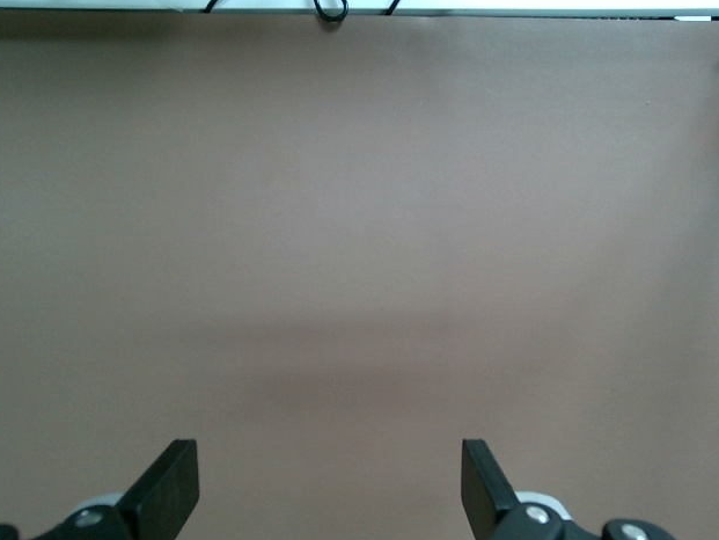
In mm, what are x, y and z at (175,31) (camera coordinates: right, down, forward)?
(-231, -298, 563)

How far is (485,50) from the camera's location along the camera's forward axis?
57.7cm

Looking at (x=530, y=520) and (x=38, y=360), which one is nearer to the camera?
(x=530, y=520)

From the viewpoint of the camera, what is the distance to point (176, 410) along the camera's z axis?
0.580 meters

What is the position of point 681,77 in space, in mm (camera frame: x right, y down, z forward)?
(417, -250, 582)

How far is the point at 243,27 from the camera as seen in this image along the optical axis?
56.6 centimetres

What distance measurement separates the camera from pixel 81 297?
1.877ft

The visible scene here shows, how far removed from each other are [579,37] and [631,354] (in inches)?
16.49

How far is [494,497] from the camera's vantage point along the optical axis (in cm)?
11.3

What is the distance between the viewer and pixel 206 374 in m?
0.580

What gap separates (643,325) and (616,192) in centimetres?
17.9

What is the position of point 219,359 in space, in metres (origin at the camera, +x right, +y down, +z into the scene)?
(-0.182, 0.117, 0.579)

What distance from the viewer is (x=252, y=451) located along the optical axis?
0.585 metres

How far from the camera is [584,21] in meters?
0.579

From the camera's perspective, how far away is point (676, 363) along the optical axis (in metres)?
0.595

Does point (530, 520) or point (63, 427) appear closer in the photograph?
point (530, 520)

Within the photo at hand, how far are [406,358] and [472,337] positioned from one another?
9.1 centimetres

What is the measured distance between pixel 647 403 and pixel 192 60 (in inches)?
29.31

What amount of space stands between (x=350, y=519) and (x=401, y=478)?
0.089m

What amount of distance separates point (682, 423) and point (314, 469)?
50.0cm
